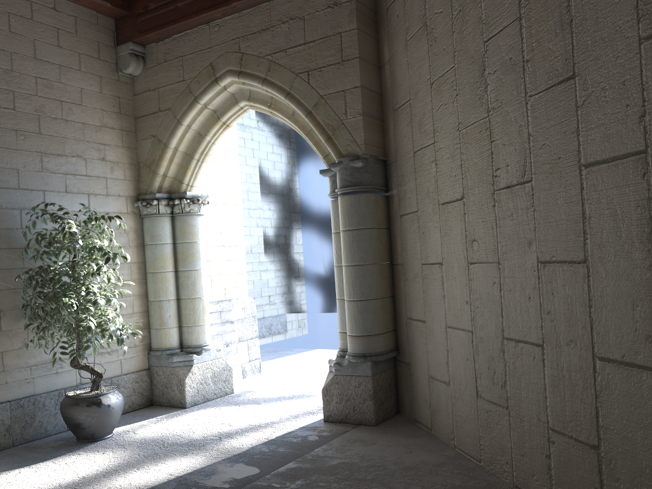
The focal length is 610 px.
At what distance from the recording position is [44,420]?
419 centimetres

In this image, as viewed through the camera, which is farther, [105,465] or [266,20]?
[266,20]

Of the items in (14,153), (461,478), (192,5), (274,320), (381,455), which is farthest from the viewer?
(274,320)

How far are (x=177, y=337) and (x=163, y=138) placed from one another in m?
1.62

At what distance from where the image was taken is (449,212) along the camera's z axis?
129 inches

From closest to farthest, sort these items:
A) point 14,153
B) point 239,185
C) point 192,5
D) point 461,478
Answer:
point 461,478, point 14,153, point 192,5, point 239,185

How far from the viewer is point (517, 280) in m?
2.64

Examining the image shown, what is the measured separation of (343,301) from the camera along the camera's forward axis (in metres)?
4.22

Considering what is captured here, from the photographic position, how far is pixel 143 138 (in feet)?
16.6

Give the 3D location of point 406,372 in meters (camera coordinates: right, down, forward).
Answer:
(0.54, 0.85, 4.04)

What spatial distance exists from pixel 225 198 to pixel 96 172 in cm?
149

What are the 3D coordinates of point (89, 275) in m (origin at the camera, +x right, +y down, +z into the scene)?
(-1.53, 0.20, 3.97)

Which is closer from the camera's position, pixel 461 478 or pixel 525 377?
pixel 525 377

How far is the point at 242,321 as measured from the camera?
6.03 meters

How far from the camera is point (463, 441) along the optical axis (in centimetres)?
323

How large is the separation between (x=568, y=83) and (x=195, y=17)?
3.14m

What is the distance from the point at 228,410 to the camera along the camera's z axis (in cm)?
466

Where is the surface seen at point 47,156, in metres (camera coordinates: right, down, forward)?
(-1.99, -0.63, 4.42)

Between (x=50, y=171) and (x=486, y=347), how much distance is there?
10.8 ft

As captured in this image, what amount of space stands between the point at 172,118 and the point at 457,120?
8.53 ft

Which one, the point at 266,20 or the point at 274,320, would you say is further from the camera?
the point at 274,320

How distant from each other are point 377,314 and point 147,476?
1.69 meters

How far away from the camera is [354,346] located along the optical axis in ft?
13.1
